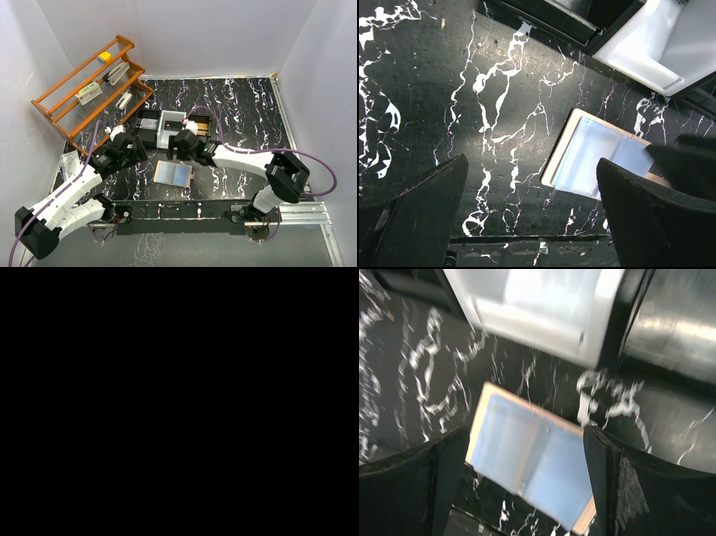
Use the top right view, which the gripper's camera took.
Tell me the distance from the viewpoint to the spot at pixel (x=582, y=102). Use meters.
Somewhere near 0.268m.

i need the depth for the spot at pixel (x=590, y=84)
Use meters.
It's about 0.265m away.

Can you tell how far the spot at pixel (x=591, y=250) is from the camera? Use meters.
Estimated at 0.341m.

What is the distance between the camera and the spot at pixel (x=429, y=230)? Use meters.
0.096m from the camera.

Need depth of the spot at pixel (x=513, y=117) from the camera. Use meters.
Somewhere near 0.247m.

Tell which is farther away: the spot at pixel (x=440, y=257) or the spot at pixel (x=522, y=141).
My answer is the spot at pixel (x=522, y=141).

